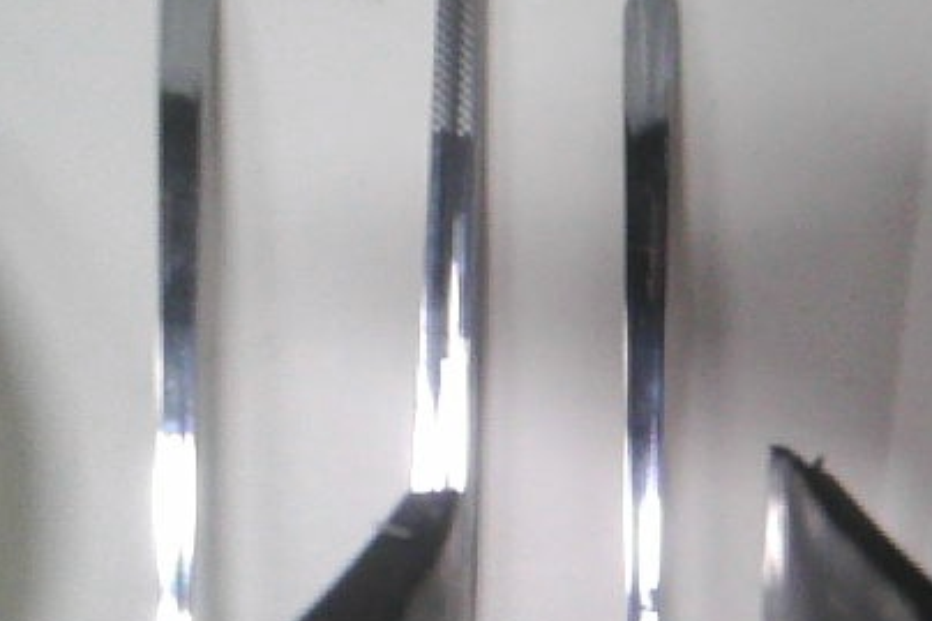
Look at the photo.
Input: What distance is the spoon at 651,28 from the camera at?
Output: 198 mm
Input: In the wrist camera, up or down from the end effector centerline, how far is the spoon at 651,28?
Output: up: 39 mm
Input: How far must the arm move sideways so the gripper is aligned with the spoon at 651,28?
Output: right: 5 mm
